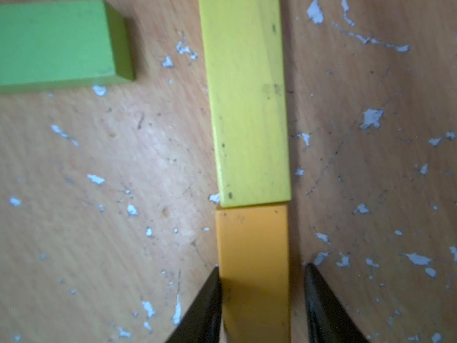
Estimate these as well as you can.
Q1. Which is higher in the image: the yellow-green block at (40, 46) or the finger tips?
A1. the yellow-green block at (40, 46)

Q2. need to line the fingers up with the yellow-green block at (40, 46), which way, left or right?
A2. left

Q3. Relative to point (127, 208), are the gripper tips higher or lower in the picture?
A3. lower

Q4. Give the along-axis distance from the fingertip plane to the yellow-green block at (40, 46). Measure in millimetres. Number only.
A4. 17

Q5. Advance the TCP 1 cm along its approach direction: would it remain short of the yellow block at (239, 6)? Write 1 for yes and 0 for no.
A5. 1

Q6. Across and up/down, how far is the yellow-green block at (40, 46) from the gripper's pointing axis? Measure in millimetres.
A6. left: 77 / up: 90

